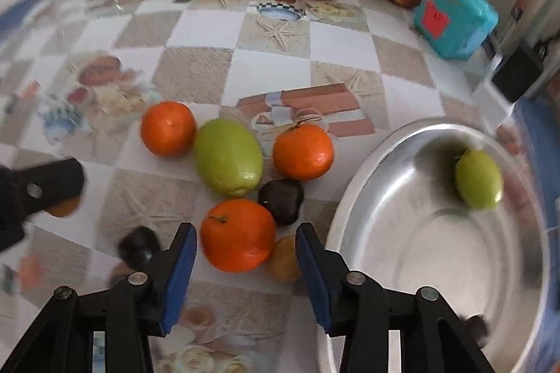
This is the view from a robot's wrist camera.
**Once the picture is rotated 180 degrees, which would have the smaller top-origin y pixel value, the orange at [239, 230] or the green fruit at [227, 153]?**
the orange

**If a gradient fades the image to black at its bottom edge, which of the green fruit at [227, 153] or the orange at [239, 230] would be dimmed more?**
the orange

